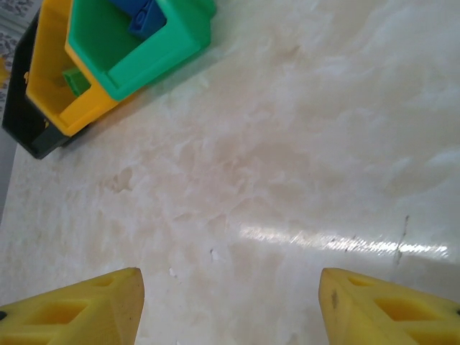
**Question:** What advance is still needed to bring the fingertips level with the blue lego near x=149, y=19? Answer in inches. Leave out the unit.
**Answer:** 10.2

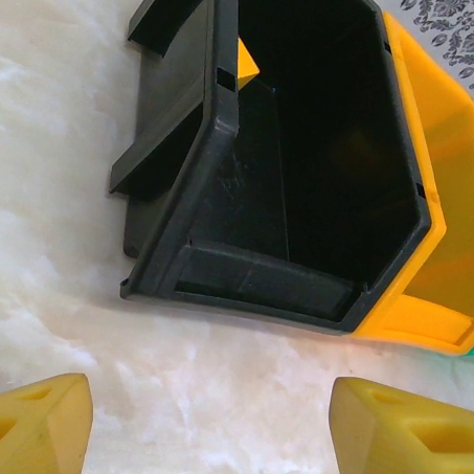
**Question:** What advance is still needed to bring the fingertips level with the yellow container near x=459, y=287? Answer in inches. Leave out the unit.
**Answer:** 6.4

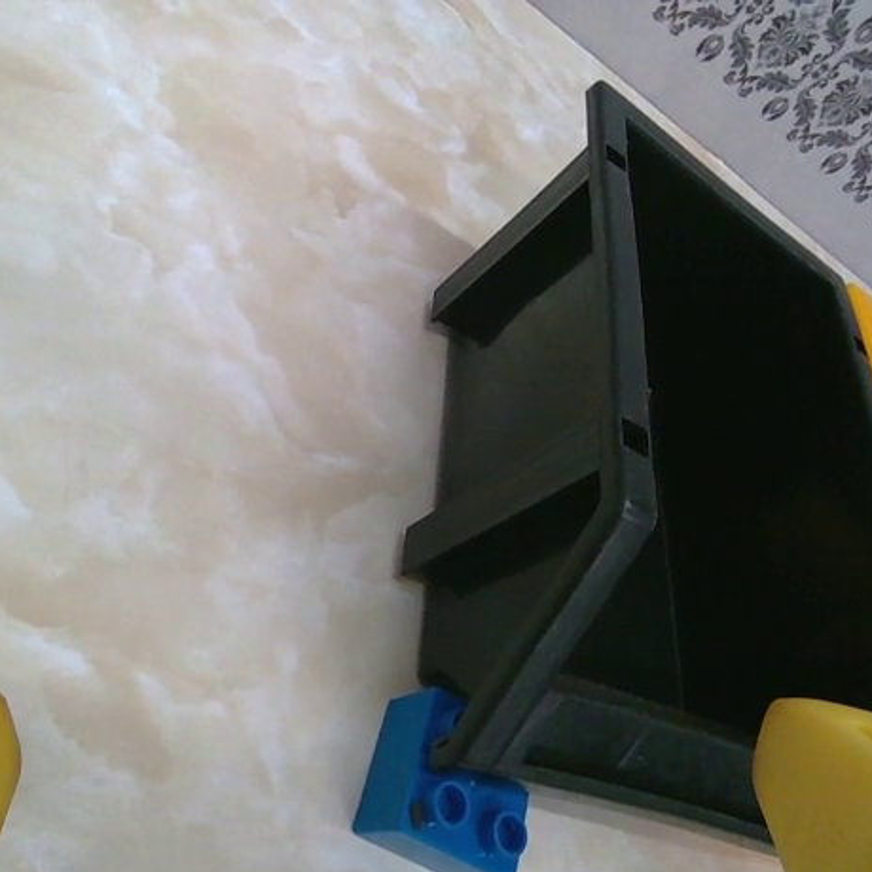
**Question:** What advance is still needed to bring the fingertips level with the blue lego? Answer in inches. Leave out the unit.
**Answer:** 1.4

